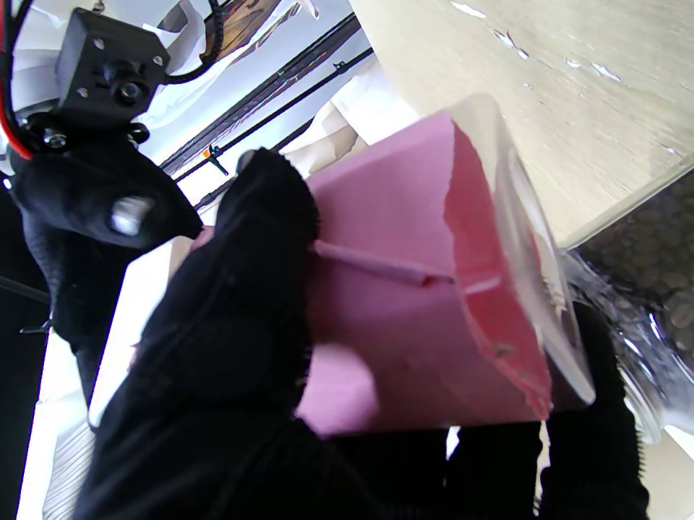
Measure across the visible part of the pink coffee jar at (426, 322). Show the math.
True span: about 7.1 cm
Opposite edges: (380, 141), (453, 425)
Span in pixels = sqrt((453 - 380)^2 + (425 - 141)^2) = 293 px
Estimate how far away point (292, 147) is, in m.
1.18
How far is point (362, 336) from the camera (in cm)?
8.3
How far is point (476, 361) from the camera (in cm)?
8.2
